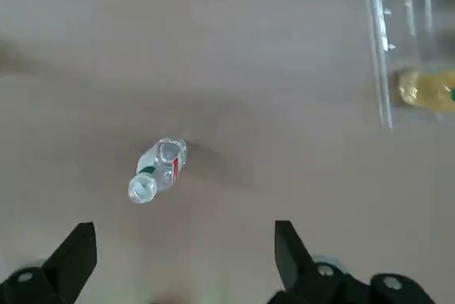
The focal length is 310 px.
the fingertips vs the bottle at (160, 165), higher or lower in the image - lower
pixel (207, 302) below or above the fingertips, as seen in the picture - below
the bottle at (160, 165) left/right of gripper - left
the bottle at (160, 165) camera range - 0.481 metres
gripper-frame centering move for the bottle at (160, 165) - left by 0.062 metres / down by 0.061 metres
